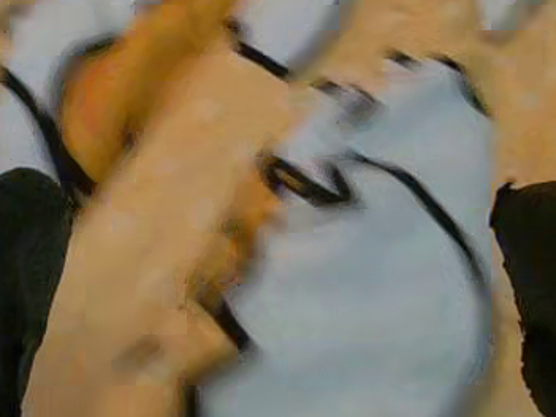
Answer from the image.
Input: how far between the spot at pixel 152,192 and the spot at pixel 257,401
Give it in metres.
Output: Approximately 0.085 metres.
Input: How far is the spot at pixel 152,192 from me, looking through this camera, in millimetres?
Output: About 218 millimetres from the camera.
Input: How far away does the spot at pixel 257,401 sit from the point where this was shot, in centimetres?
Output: It's roughly 16.3 centimetres from the lens.
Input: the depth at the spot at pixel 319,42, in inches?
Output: The depth is 10.3 inches.
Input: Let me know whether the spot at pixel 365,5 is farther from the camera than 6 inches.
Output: Yes
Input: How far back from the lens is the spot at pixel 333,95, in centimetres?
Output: Roughly 24.1 centimetres.
